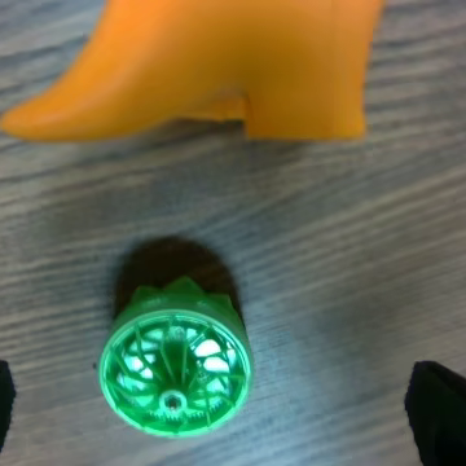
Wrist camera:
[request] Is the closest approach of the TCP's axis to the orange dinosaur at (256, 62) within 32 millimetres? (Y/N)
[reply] N
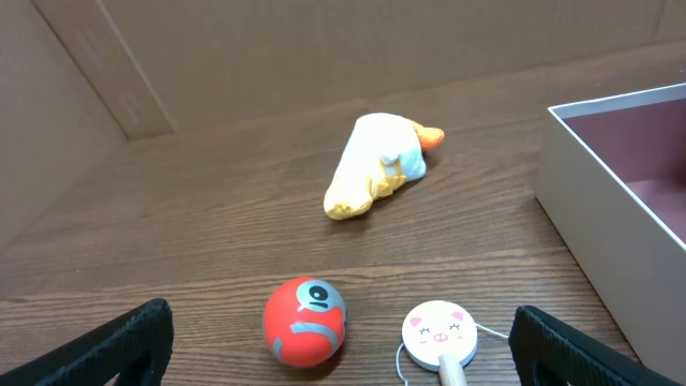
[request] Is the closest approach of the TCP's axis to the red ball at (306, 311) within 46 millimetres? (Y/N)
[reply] N
